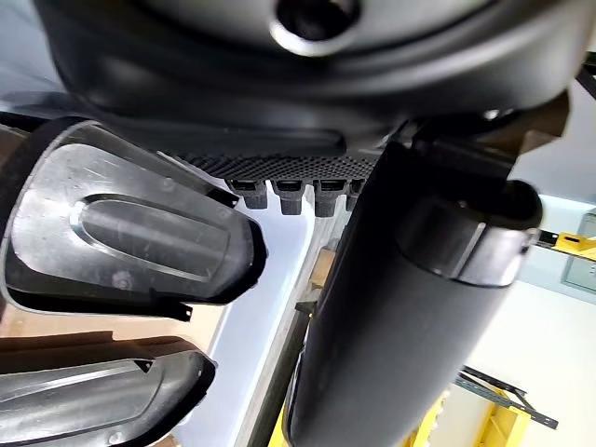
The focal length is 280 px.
> From where this photo was taken, how far away is the surface at (170, 263) in m?
0.272 metres
> Checking: how far is the surface at (210, 98) from my camera right now in m?
0.046 metres
> ok so the surface at (343, 192) and the surface at (342, 413), which one is further away from the camera in this shot
the surface at (343, 192)
> How far away from the viewer does the surface at (209, 249) sit in m?
0.307 metres
> How far away does the surface at (43, 39) sit from the point where this was shot in m?
0.127 metres
> Say the depth of the surface at (223, 265). (Unit: m)
0.335 metres
